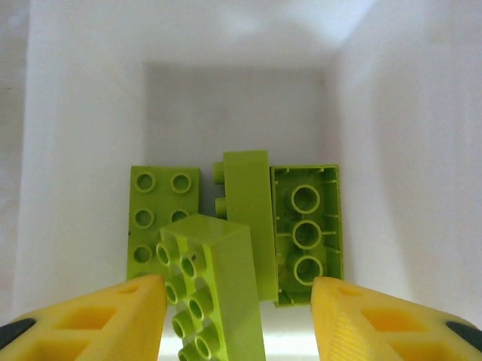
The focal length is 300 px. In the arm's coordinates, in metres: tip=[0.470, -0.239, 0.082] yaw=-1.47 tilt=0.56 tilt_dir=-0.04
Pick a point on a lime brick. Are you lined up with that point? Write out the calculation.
Lime brick: pixel (215, 289)
Spot straight below the gripper: (236, 286)
Error right in the picture ≈ -0.007 m
Error up in the picture ≈ 0.000 m
Picture right, in the arm's axes = (cos(yaw), sin(yaw)) = (cos(-1.47), sin(-1.47)) = (0.101, -0.995)
Picture up, in the arm's axes = (-sin(yaw), cos(yaw)) = (0.995, 0.101)
Move = error right * picture right + error up * picture up = -0.007 * (0.101, -0.995) + 0.000 * (0.995, 0.101) = (-0.001, 0.007) m
Target = tip + move = (0.470, -0.239) + (-0.001, 0.007) = (0.469, -0.232) m
Length of the move = sqrt((-0.001)^2 + 0.007^2) = 0.007 m
Lined up (within 0.02 m)? 0.007 < 0.02, so yes
